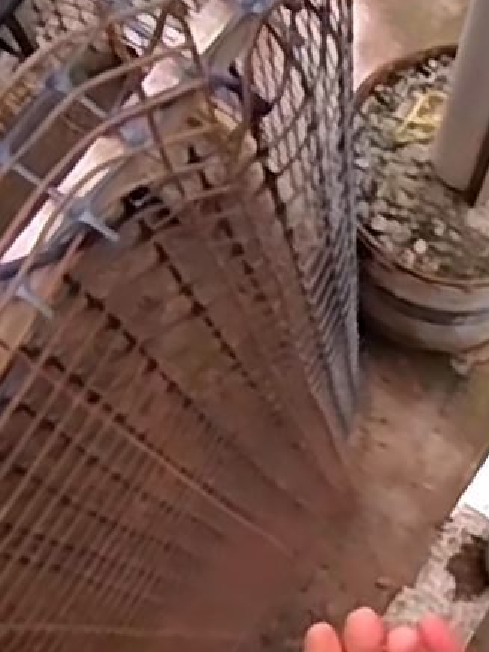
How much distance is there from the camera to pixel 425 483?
1322 mm

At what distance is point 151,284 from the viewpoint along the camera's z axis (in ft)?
1.716

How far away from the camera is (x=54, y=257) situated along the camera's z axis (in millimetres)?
383

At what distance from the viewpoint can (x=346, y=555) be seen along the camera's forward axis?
1.315 meters

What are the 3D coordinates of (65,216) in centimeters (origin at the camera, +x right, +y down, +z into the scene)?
(-6.8, -4.2, 38.2)

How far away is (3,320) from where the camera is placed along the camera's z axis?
380 millimetres

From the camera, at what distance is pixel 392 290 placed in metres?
1.156

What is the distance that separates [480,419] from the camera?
134.4cm

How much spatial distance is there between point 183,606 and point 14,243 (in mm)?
818

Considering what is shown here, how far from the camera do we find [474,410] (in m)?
1.347

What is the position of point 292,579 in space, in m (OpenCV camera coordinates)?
(0.062, 0.311, 1.307)

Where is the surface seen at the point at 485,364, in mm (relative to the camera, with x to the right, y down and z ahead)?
(326, 50, 1359)

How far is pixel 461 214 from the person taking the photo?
1064 mm
